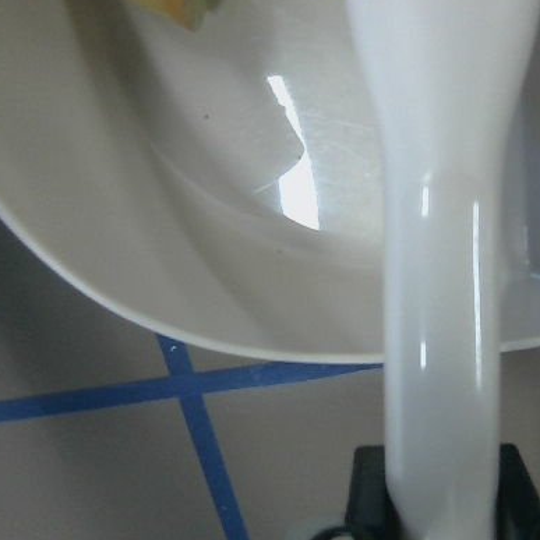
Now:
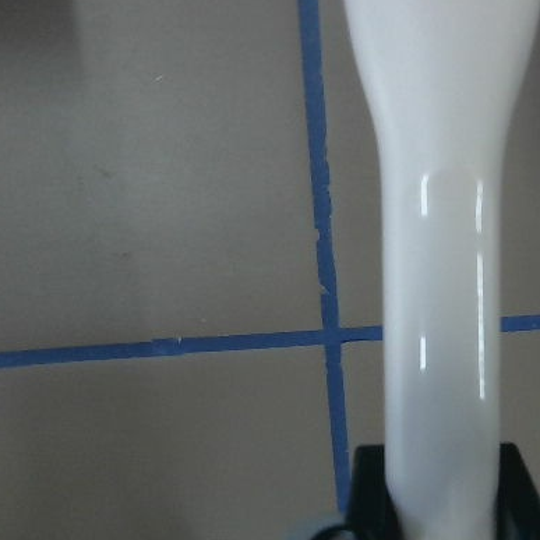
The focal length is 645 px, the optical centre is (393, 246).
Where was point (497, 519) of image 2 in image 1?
on the gripper
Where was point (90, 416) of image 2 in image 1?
hidden
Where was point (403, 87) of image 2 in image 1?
moved
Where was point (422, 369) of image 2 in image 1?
moved
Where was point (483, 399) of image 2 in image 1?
moved
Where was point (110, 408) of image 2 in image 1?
hidden
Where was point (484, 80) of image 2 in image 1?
moved
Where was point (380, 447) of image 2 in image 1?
on the gripper
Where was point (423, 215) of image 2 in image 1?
moved
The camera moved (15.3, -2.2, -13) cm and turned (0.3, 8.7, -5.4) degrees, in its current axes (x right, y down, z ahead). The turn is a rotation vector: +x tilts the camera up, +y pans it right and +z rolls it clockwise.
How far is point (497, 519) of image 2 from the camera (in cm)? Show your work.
Same point in image 1: it moves with the camera, so can't triangulate
Estimated depth ≈ 13.7 cm
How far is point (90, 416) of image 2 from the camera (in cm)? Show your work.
Same point in image 1: hidden, so can't triangulate
Estimated depth ≈ 39.0 cm
